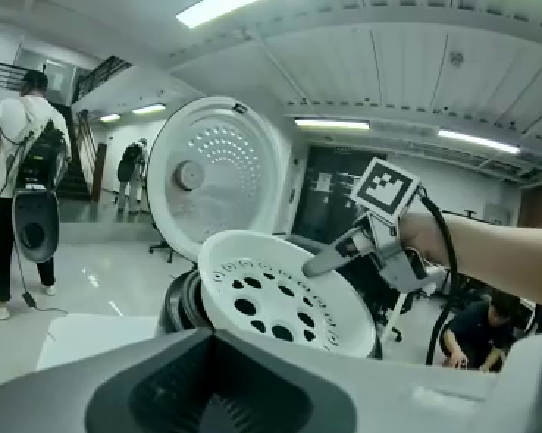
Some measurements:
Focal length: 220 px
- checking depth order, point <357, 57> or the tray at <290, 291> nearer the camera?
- The tray at <290, 291>.
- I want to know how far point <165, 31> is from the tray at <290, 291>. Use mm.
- 3162 millimetres.
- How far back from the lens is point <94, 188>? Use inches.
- 143 inches.
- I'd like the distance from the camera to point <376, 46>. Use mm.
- 2002 millimetres.
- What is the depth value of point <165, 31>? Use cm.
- 202 centimetres.
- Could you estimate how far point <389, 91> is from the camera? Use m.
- 2.81 metres.
